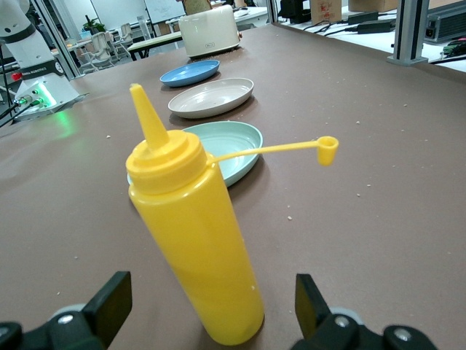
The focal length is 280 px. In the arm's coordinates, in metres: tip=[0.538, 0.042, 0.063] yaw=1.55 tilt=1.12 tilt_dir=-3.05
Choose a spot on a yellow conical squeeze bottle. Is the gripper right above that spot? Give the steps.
Yellow conical squeeze bottle: at (178, 193)
Spot straight below the gripper: (216, 278)
Offset right in the picture: about 0.001 m
Offset up in the picture: about -0.003 m
Picture right, in the arm's axes = (cos(yaw), sin(yaw)) = (cos(1.55), sin(1.55)) = (0.021, 1.000)
Picture up, in the arm's axes = (-sin(yaw), cos(yaw)) = (-1.000, 0.021)
Move = offset right * picture right + offset up * picture up = 0.001 * (0.021, 1.000) + (-0.003) * (-1.000, 0.021) = (0.003, 0.001) m
Goal = tip + move = (0.538, 0.042) + (0.003, 0.001) = (0.541, 0.043) m
Distance to move = sqrt(0.003^2 + 0.001^2) = 0.003 m
Lined up (within 0.02 m)? 0.003 < 0.02, so yes
